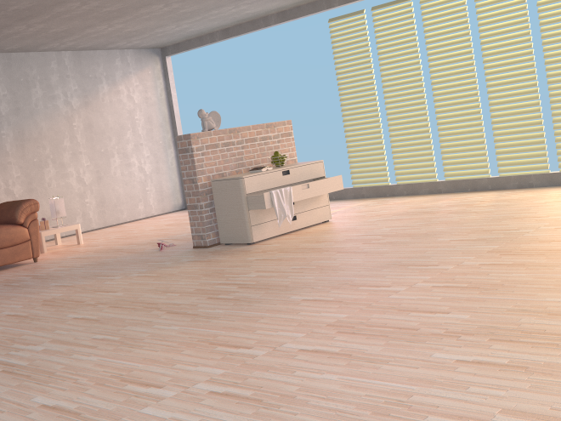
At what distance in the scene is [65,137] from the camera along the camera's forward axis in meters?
9.96

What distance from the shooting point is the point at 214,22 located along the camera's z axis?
31.4ft

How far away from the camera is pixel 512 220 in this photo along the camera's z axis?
5.91 m

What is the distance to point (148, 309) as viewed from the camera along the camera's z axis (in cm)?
461

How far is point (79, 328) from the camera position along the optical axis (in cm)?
435

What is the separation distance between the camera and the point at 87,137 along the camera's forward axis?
402 inches

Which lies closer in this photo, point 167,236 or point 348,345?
point 348,345

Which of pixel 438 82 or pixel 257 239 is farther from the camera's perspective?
pixel 438 82

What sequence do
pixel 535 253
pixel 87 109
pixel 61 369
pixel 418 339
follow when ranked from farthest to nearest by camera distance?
pixel 87 109 > pixel 535 253 > pixel 61 369 > pixel 418 339

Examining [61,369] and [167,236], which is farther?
[167,236]

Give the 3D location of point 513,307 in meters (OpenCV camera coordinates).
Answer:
(1.06, 0.44, 3.49)

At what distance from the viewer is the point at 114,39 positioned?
9.67 metres

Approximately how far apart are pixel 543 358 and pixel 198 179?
4.47 m

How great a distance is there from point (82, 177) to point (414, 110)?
14.9 ft

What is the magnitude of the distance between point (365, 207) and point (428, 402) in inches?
226

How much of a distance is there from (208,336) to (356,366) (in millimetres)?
1010

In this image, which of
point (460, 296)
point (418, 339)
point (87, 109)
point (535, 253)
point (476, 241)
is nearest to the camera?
point (418, 339)

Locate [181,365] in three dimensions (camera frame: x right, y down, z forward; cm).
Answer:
(-44, 68, 333)

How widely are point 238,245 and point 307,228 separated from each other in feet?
2.61

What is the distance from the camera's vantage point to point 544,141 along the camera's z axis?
764cm

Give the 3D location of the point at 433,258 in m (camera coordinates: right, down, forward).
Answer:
(0.98, 0.30, 4.90)

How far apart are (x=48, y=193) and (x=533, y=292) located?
24.3ft

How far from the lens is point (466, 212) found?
6.75 m
